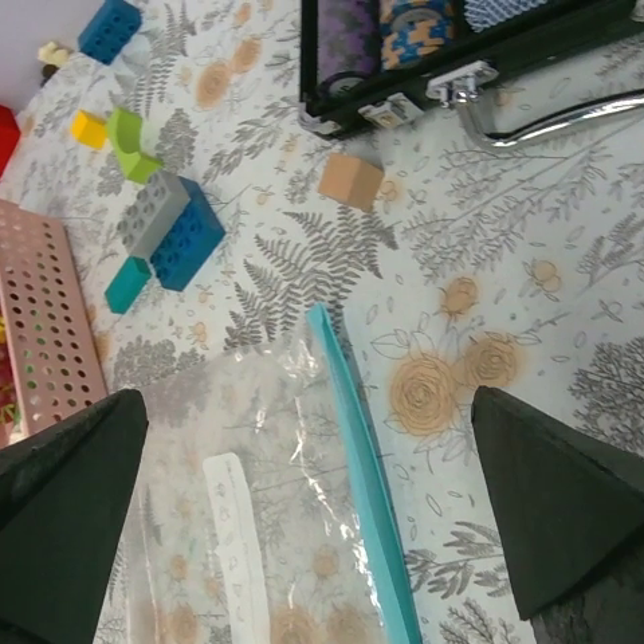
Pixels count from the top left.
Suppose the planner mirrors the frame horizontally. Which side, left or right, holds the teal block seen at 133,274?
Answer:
Right.
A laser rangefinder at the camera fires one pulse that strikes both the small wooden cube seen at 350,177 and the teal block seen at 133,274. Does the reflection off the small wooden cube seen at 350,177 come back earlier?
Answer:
Yes.
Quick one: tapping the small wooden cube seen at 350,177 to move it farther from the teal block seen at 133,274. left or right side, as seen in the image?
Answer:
Left.
